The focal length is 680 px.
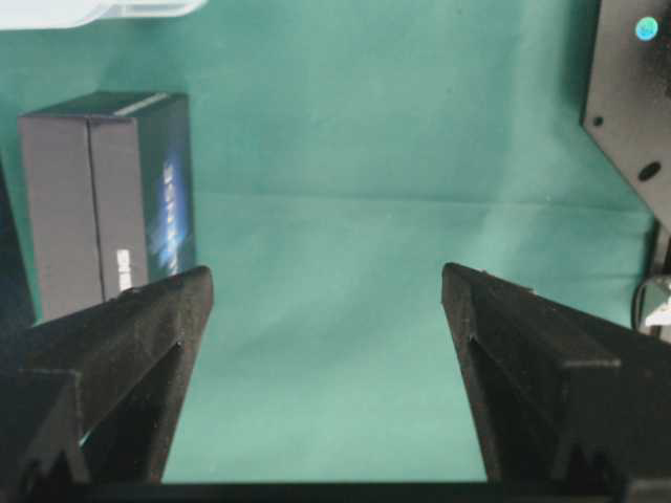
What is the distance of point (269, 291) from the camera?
0.411 m

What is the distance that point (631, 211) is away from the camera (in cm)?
38.4

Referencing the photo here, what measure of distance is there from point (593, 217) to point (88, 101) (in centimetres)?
27.9

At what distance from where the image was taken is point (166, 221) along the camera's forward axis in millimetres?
340

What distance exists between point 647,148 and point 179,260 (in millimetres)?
254

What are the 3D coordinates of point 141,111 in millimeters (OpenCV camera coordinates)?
(-87, -67, 310)

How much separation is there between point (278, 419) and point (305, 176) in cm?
16.2

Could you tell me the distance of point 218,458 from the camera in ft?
1.488

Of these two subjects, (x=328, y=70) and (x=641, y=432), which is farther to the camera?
(x=328, y=70)

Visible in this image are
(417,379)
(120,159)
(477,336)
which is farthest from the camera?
(417,379)

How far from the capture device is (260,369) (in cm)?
42.9

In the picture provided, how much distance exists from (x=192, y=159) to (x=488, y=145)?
0.542 ft

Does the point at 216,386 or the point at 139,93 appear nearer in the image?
the point at 139,93

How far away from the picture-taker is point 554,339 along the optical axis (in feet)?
0.325

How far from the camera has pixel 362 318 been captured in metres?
0.414

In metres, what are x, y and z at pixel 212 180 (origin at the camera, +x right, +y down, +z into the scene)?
(-0.068, -0.045, 0.389)

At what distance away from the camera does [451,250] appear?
39.7cm

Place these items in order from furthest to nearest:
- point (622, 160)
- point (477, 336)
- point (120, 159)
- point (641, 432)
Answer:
1. point (622, 160)
2. point (120, 159)
3. point (477, 336)
4. point (641, 432)

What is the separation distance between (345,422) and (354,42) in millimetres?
234

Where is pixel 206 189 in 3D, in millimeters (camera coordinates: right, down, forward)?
(-72, -41, 390)

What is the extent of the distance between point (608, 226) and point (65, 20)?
11.96 inches

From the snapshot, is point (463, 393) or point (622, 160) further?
point (463, 393)

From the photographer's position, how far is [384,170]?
15.09 inches
